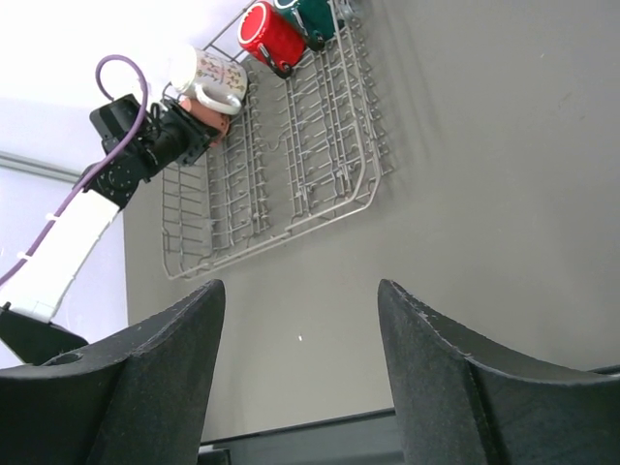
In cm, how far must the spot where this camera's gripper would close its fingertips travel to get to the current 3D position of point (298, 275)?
45.5

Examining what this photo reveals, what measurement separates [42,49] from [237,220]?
49.2 cm

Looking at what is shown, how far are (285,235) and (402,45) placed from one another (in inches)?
13.01

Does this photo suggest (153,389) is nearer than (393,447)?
Yes

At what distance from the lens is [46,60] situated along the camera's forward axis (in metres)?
0.73

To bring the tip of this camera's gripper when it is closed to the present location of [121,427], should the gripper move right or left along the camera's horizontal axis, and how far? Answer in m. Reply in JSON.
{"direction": "left", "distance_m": 0.029}

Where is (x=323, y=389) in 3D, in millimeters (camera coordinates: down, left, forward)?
(220, -19, 540)

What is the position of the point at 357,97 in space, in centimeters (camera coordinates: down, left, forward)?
(-21.1, -7.4, 57.7)

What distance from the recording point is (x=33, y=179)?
0.97m

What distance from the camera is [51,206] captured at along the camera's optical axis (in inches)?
38.62

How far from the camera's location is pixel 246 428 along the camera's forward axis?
24.57 inches

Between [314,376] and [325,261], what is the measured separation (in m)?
0.17

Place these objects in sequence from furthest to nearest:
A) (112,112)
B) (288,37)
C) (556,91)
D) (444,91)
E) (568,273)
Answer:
1. (288,37)
2. (112,112)
3. (444,91)
4. (556,91)
5. (568,273)

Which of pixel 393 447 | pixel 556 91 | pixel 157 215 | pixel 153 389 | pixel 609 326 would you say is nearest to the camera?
pixel 153 389

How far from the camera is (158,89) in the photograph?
851 millimetres

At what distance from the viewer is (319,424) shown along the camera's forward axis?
53.4 cm

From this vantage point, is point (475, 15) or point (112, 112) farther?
point (112, 112)

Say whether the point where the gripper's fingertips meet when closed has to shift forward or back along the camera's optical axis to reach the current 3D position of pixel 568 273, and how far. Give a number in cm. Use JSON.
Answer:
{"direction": "forward", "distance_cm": 22.5}

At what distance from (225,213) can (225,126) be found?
0.18m

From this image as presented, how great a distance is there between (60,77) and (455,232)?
2.697ft

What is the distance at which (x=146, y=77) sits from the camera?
81.5 cm

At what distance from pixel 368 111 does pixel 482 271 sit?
27.3 cm

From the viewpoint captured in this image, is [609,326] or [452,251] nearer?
[609,326]

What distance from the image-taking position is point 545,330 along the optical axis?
379mm

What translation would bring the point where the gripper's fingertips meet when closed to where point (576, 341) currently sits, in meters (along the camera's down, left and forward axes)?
(0.082, -0.261, 0.212)

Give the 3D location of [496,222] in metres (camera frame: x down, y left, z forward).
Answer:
(-0.015, -0.210, 0.425)

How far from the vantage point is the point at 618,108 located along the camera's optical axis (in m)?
0.37
